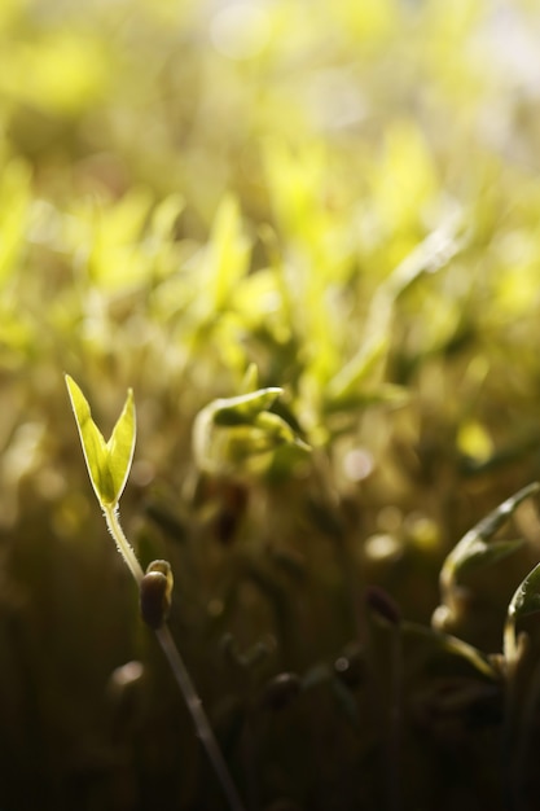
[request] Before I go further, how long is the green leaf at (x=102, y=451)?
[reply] 0.6 inches
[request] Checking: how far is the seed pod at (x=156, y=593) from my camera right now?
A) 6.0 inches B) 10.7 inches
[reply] A
